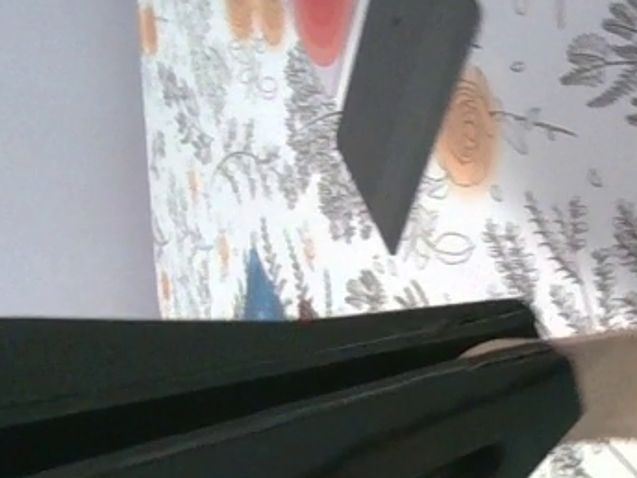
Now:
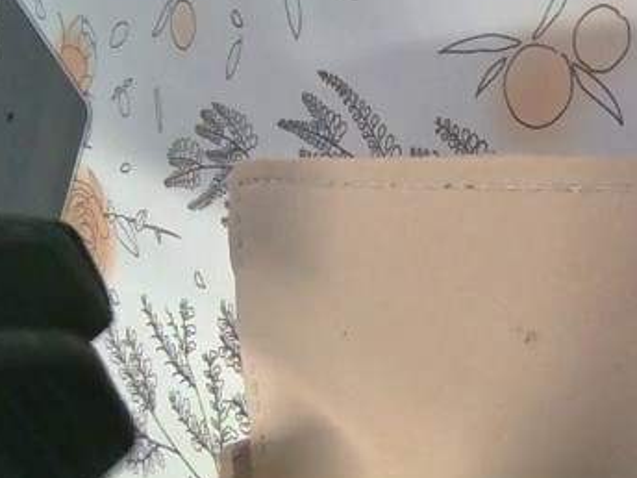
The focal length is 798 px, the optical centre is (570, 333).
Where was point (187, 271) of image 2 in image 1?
[582, 169]
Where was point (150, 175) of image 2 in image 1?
[546, 73]
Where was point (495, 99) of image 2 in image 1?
out of view
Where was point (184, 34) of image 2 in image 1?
out of view
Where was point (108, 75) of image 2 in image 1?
out of view
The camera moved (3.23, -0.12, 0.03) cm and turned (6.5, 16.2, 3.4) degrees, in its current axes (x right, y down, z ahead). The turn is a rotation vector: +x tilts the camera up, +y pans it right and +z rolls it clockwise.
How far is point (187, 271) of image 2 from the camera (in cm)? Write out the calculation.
Match in image 1: (582, 169)
Lens distortion: small
With the camera's turn undone = (582, 169) rotated by (-6.5, -16.2, -3.4) degrees = (345, 264)
Shift in x = 345 - 187 = 158 px
Pixels from centre = 345 - 570 = -225 px
Depth = (focal length · move right - pixels from centre · move ahead) / shift = (798 · 3.23 - (-225) · 0.03) / 158 = (2577.54 - (-6.75)) / 158 = 2584.29 / 158 = 16.4 cm
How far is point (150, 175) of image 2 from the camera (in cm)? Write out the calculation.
Match in image 1: (546, 73)
Lens distortion: small
With the camera's turn undone = (546, 73) rotated by (-6.5, -16.2, -3.4) degrees = (303, 168)
Shift in x = 303 - 150 = 153 px
Pixels from centre = 303 - 570 = -267 px
Depth = (focal length · move right - pixels from centre · move ahead) / shift = (798 · 3.23 - (-267) · 0.03) / 153 = (2577.54 - (-8.01)) / 153 = 2585.55 / 153 = 16.9 cm
